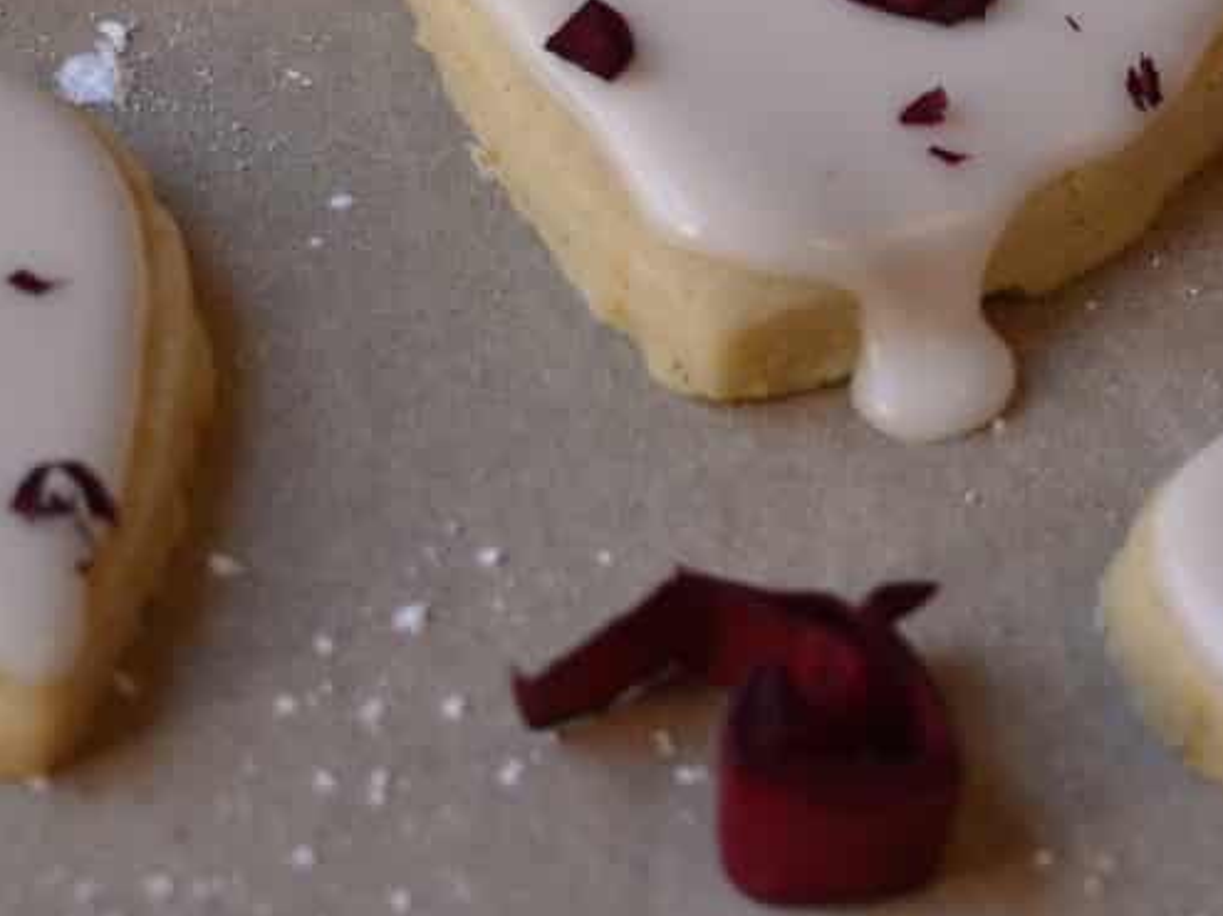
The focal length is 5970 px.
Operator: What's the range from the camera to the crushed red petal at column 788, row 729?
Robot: 39.6 centimeters
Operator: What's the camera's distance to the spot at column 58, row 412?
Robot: 41.4 centimeters
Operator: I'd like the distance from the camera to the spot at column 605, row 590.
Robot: 41.9 centimeters
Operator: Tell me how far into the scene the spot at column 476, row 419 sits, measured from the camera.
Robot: 42.9 centimeters
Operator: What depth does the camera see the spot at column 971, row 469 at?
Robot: 42.8 centimeters
